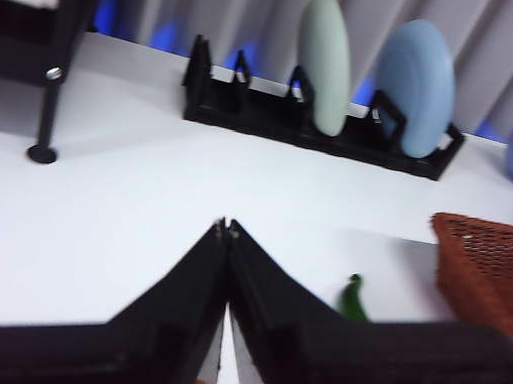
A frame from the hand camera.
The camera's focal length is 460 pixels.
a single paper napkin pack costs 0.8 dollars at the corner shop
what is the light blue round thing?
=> it's a plate standing on its edge.
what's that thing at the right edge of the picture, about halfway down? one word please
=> basket
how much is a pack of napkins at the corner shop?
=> a pack of napkins costs 0.8 dollars.
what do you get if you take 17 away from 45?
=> you get 28
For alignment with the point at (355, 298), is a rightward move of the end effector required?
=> Yes
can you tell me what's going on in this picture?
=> a black gripper is over a white table with a small green object, a reddish-brown basket and a black rack holding a pale green plate and a light blue one.
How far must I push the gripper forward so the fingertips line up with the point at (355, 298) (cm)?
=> Approx. 21.1 cm
